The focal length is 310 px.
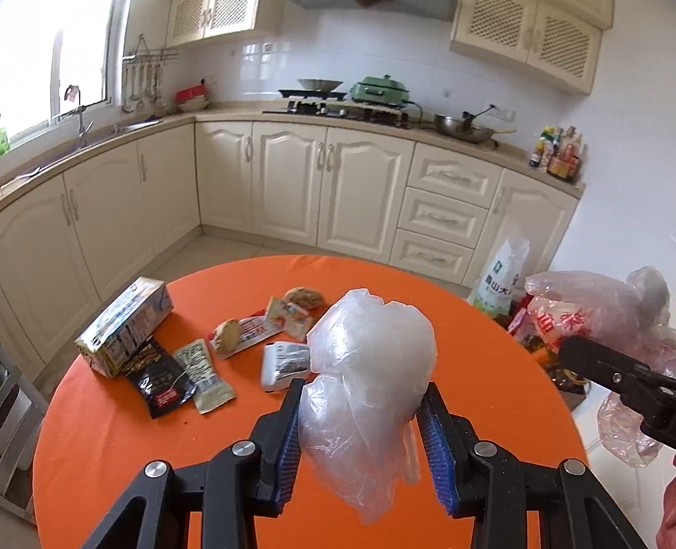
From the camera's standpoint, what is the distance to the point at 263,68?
5.782 ft

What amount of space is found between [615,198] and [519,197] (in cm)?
47.5

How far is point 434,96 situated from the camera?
62.84 inches

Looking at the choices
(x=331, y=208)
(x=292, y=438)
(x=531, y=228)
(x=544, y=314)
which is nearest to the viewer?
(x=292, y=438)

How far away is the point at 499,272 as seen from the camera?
119.6 cm

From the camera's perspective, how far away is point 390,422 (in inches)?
3.80

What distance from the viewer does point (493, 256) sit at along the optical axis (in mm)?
1441

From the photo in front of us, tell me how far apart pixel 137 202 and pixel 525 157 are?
2126mm

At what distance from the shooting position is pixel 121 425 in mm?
215

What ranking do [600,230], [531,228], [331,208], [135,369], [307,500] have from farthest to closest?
[331,208], [531,228], [600,230], [135,369], [307,500]

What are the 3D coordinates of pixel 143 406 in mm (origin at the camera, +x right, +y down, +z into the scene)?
(-190, 118, 238)

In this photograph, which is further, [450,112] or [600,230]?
[450,112]

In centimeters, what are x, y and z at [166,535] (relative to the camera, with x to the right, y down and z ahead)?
(-4.1, 5.7, 4.4)

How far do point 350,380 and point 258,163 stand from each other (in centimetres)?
164.7

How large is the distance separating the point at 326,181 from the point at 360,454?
1518 mm

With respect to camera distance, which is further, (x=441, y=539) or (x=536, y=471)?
(x=441, y=539)

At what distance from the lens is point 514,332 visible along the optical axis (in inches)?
45.04

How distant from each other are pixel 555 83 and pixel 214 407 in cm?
201.6

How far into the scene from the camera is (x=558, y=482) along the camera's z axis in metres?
0.053

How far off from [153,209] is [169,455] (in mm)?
1576

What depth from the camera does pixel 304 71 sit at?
5.628 feet

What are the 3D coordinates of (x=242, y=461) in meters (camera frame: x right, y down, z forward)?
(-0.026, 0.048, 0.069)

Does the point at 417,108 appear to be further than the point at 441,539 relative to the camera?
Yes
